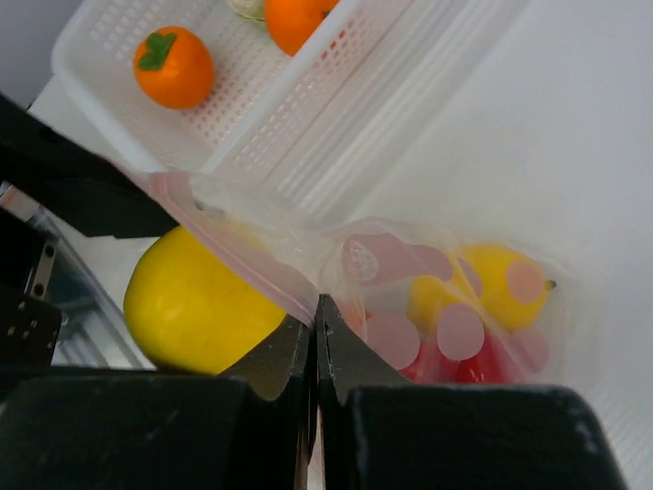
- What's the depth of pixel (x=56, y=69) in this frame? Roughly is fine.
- ~38cm
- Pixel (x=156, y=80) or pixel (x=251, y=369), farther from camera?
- pixel (x=156, y=80)
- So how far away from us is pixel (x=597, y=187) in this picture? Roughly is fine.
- ~29cm
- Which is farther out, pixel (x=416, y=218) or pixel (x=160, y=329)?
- pixel (x=416, y=218)
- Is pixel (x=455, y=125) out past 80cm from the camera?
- no
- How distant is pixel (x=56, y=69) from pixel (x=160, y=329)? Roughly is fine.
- ~36cm
